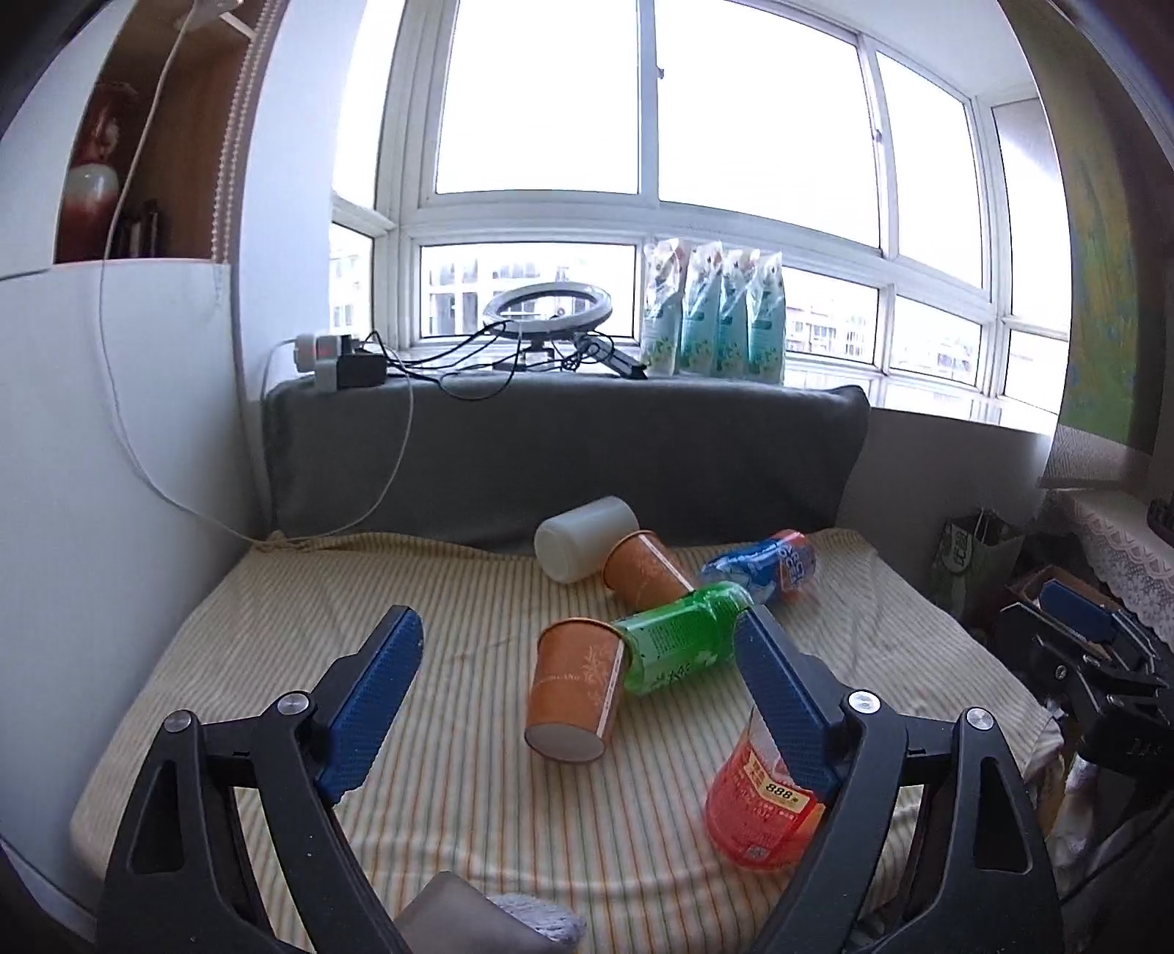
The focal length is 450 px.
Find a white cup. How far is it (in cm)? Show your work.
Position in the image: (572, 544)
Opposite edges: (537, 559), (637, 521)
Apparent size = √((637 − 537)² + (559 − 521)²) = 107 px
Actual size ≈ 11.4 cm
Depth = focal length × actual size ÷ apparent size = 450 × 11.4 ÷ 107 = 47.9 cm
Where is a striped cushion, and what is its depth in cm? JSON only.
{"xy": [605, 839], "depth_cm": 20.6}
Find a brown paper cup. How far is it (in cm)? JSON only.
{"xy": [577, 687], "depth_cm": 26.2}
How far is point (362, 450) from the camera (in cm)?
51.6
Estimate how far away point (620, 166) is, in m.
1.065
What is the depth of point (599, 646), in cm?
29.2
